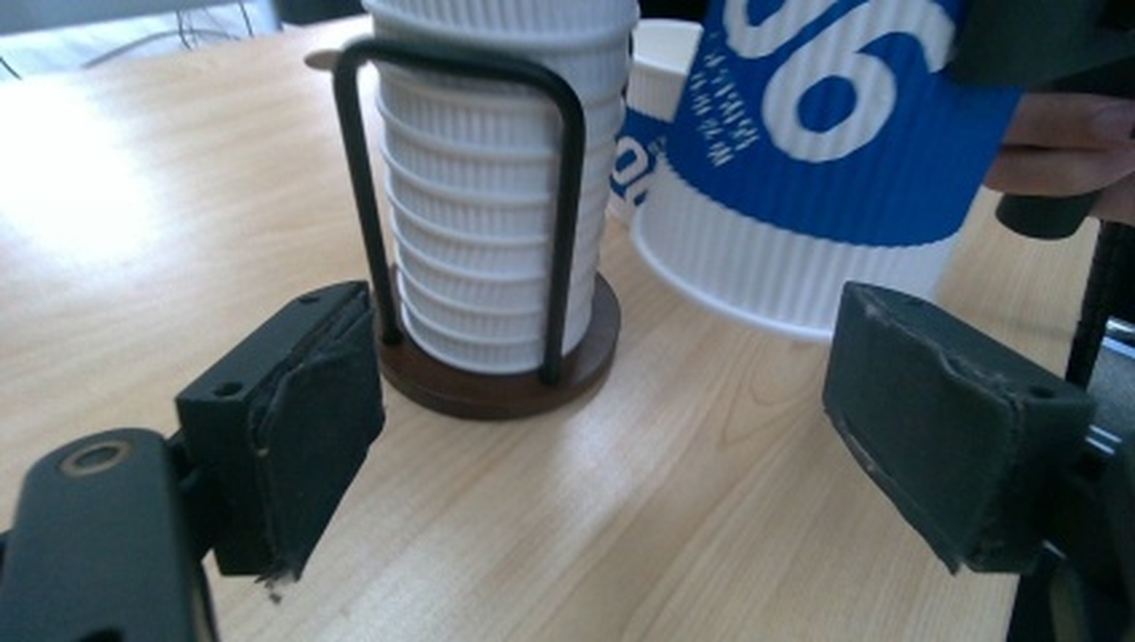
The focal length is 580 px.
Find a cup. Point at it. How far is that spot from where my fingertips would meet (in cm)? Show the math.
Where the fingertips would meet: pixel (619, 331), depth: about 11.2 cm
Cup: pixel (825, 161), depth: about 10.9 cm
Forward = object depth - fingertip depth = 10.9 - 11.2 = -0.3 cm
Right of the fingertips: about 3.9 cm
Down from the fingertips: about -3.2 cm
Straight-line distance = sqrt(forward^2 + right^2 + down^2) = sqrt((-0.3)^2 + 3.9^2 + (-3.2)^2) = 5.1 cm
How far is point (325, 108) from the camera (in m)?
0.398
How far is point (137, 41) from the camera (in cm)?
187.2
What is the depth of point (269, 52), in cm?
46.0
